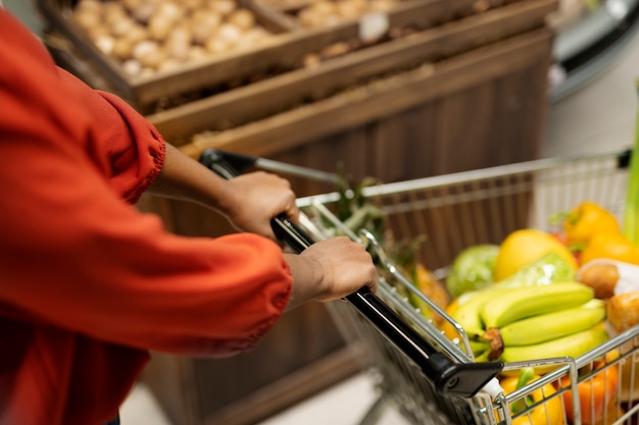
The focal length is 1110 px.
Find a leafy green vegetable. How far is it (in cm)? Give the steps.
Pixel: (472, 269)
Opposite edges: (449, 293), (496, 246)
Apparent span = sqrt((496 - 449)^2 + (293 - 246)^2) = 66 px
True span ≈ 10.9 cm
Depth = focal length * true span / apparent span = 1110 * 10.9 / 66 = 183.3 cm
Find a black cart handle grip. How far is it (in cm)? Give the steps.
Pixel: (382, 312)
Opposite edges: (202, 155), (476, 391)
Apparent span = sqrt((476 - 202)^2 + (391 - 155)^2) = 362 px
True span ≈ 41.9 cm
Depth = focal length * true span / apparent span = 1110 * 41.9 / 362 = 128.5 cm
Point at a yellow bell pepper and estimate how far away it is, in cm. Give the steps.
Pixel: (588, 223)
Opposite edges: (563, 229), (615, 216)
Apparent span = sqrt((615 - 563)^2 + (229 - 216)^2) = 54 px
True span ≈ 8.4 cm
Depth = focal length * true span / apparent span = 1110 * 8.4 / 54 = 172.7 cm
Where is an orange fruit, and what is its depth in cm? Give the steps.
Pixel: (528, 251)
Opposite edges: (495, 260), (564, 245)
Apparent span = sqrt((564 - 495)^2 + (260 - 245)^2) = 71 px
True span ≈ 11.1 cm
Depth = focal length * true span / apparent span = 1110 * 11.1 / 71 = 173.5 cm
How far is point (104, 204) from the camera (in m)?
1.10
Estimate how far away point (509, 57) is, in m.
2.27
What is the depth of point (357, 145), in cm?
216.6
